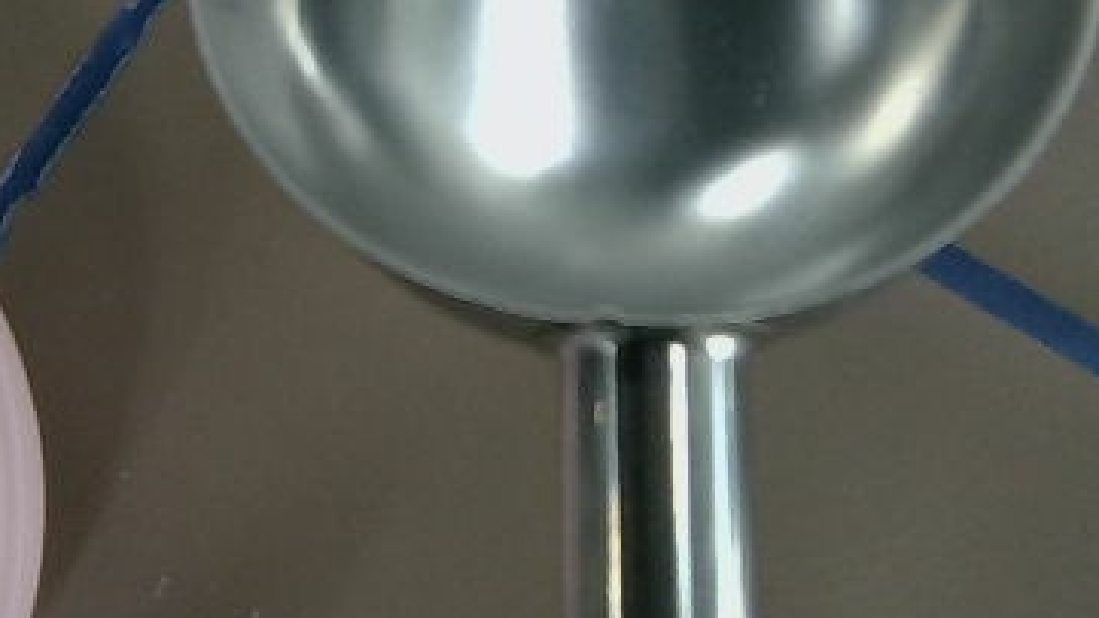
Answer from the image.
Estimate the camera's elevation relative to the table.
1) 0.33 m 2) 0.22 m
1)
